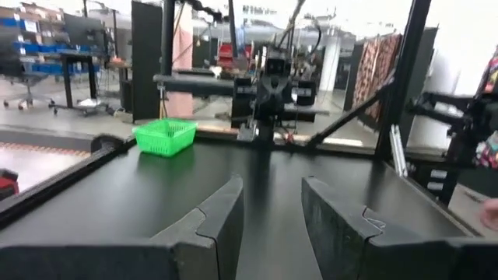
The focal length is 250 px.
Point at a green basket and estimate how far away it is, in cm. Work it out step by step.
Location: (158, 137)
Edge pixels: (133, 132), (192, 141)
Size in pixels = sqrt((192 - 133)^2 + (141 - 132)^2) = 60 px
Physical size ≈ 15.6 cm
Depth = focal length * physical size / size in pixels = 250 * 15.6 / 60 = 65.0 cm
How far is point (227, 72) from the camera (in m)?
1.224
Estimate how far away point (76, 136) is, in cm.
287.7
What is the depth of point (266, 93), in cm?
56.6
